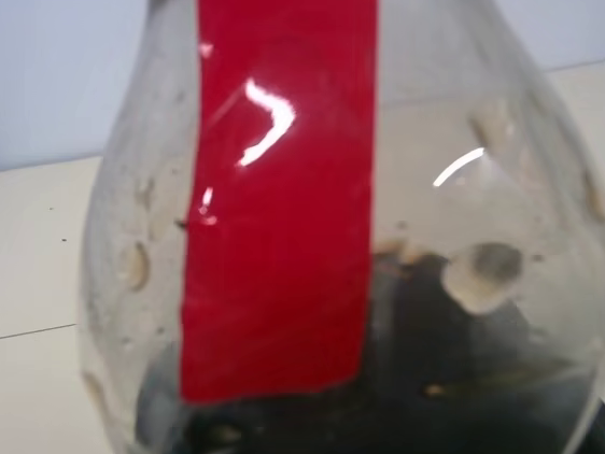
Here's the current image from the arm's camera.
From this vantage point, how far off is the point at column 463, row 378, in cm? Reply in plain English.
Along the camera's viewing axis, the point at column 463, row 378 is 7.4cm out.

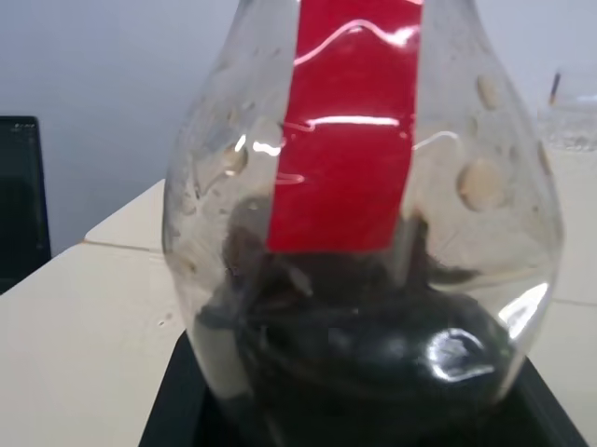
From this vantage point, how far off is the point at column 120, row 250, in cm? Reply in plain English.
Along the camera's viewing axis, the point at column 120, row 250 is 27.1cm out.

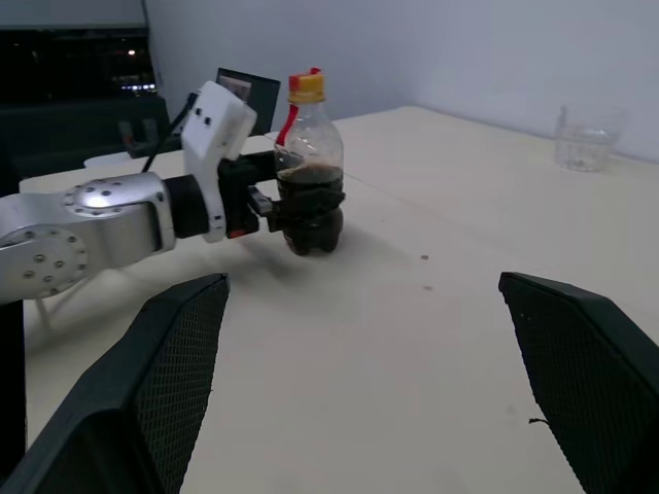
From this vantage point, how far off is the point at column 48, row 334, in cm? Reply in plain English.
Along the camera's viewing axis, the point at column 48, row 334 is 30.4cm out.

